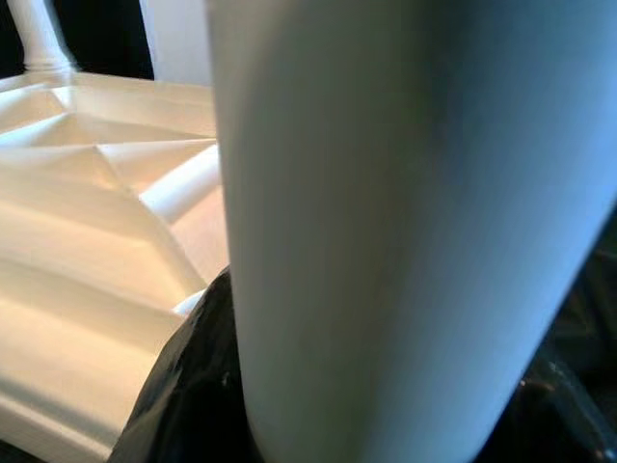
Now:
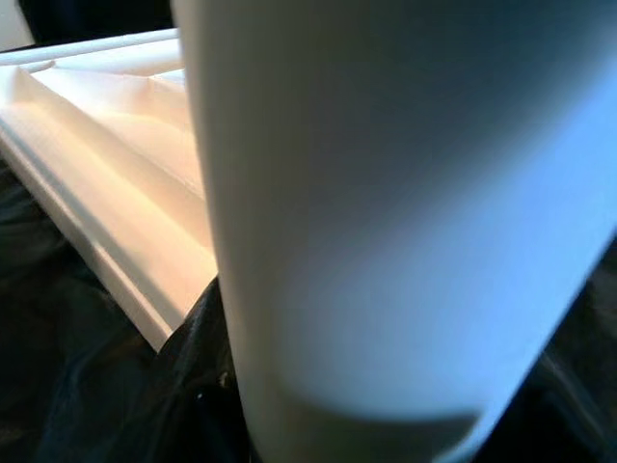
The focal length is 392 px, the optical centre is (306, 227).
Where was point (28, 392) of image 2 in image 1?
out of view
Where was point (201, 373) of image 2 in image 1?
on the gripper
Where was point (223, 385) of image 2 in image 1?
on the gripper
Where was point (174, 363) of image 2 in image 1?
on the gripper
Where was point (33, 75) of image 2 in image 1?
out of view
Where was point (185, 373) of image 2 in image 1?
on the gripper
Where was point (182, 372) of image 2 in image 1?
on the gripper
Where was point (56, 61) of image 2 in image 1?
out of view
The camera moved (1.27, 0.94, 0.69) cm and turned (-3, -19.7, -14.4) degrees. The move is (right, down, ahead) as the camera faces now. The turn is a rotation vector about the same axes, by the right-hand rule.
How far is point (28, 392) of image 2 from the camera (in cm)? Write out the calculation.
In image 1: out of view, so can't triangulate
Depth ~ 12.4 cm
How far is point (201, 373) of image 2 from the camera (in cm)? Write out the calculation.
In image 1: it moves with the camera, so can't triangulate
Depth ~ 6.0 cm
